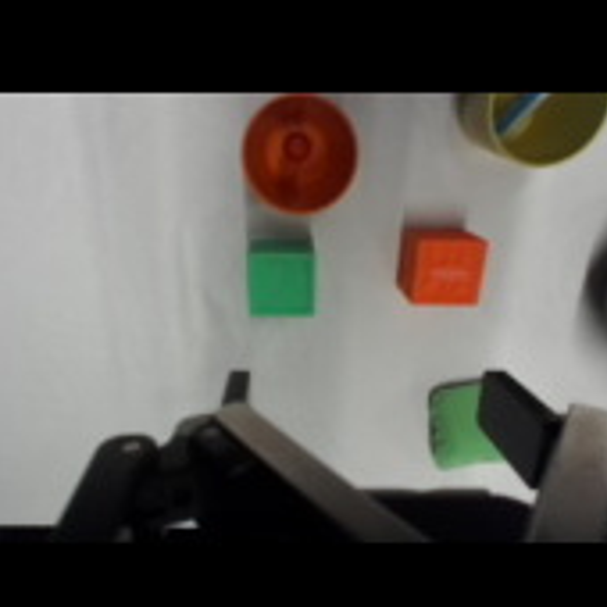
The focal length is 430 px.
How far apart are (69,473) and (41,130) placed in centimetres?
36.1

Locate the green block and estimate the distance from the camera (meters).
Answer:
(283, 276), 0.353 meters

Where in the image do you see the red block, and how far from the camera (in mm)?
(440,266), 353 mm

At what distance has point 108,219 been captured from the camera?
385 millimetres

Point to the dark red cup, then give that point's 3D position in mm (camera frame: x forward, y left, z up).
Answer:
(298, 151), at (369, 5, 127)

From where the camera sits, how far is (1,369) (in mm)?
428

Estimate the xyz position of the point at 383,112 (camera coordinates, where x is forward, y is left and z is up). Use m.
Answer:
(0.366, -0.065, 0.157)

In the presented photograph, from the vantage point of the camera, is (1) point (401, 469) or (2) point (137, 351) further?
(1) point (401, 469)

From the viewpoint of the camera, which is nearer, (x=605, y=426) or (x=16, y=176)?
(x=605, y=426)

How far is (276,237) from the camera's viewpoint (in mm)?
394

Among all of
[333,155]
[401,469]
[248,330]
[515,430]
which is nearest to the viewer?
[515,430]

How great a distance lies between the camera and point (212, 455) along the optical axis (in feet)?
0.315

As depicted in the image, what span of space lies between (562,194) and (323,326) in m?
0.237

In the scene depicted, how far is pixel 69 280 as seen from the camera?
40.1 centimetres

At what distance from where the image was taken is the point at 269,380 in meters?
0.439

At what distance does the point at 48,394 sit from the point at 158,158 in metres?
0.273

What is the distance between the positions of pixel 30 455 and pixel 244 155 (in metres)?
0.414

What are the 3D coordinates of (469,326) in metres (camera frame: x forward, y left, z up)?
(0.426, -0.160, -0.023)

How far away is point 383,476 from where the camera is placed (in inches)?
18.82

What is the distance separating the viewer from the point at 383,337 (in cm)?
42.7
